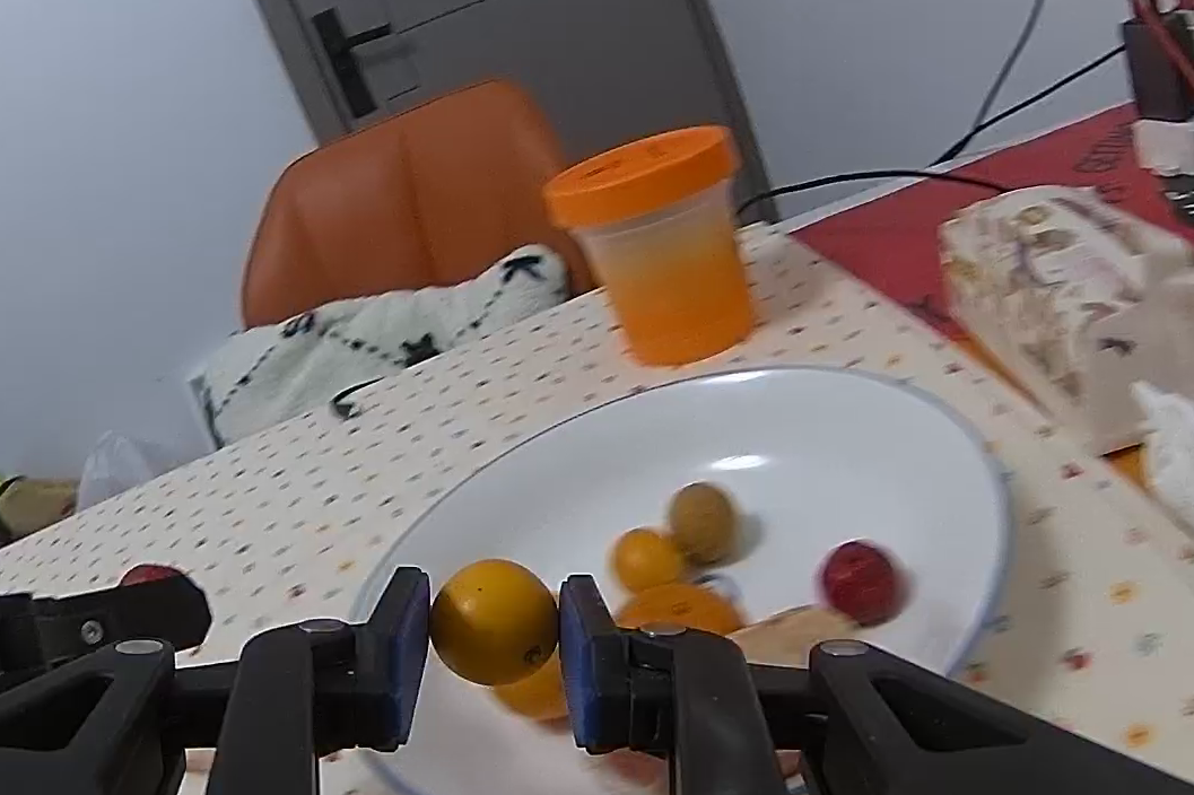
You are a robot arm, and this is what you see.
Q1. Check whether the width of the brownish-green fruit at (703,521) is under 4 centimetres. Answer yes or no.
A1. yes

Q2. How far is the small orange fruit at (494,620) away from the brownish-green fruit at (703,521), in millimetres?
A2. 154 millimetres

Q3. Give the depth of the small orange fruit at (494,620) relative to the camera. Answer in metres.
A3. 0.124 metres

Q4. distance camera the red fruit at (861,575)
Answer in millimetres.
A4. 212 millimetres

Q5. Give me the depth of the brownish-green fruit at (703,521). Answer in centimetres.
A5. 26.4 centimetres

